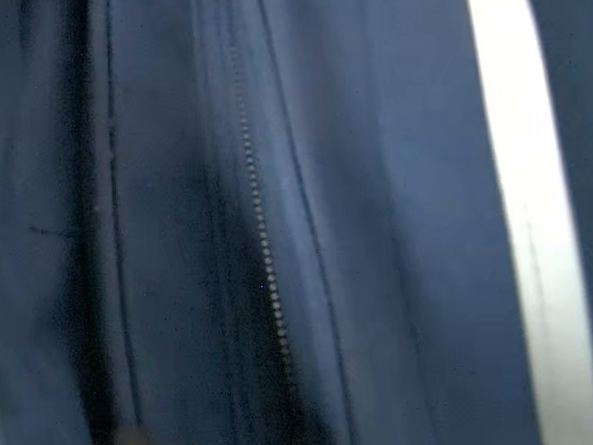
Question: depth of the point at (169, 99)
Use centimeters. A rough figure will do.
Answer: 11

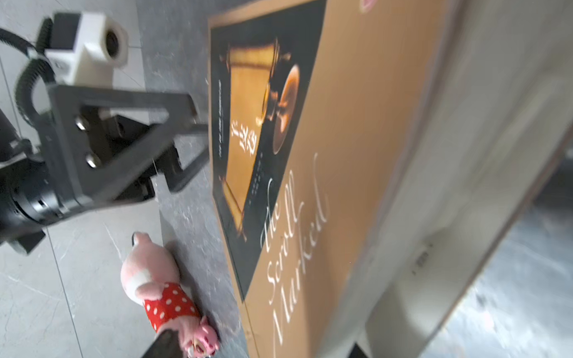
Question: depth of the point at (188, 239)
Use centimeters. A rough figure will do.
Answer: 40

